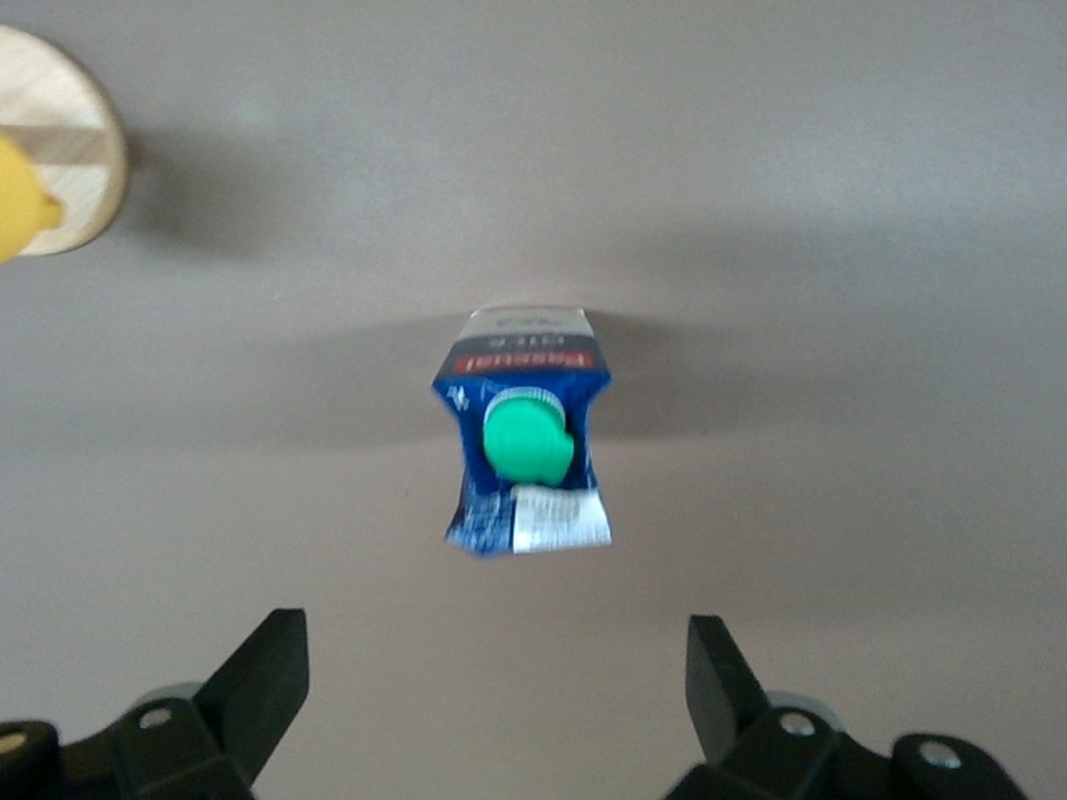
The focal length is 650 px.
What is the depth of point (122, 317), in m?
0.42
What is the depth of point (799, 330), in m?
0.43
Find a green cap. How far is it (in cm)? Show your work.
Position in the image: (527, 442)
Opposite edges: (528, 389), (528, 482)
Size in pixels = 482 - 389 = 93 px
Actual size ~ 3.5 cm
Depth = focal length * actual size / size in pixels = 650 * 3.5 / 93 = 24.5 cm
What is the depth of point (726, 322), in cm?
42.9
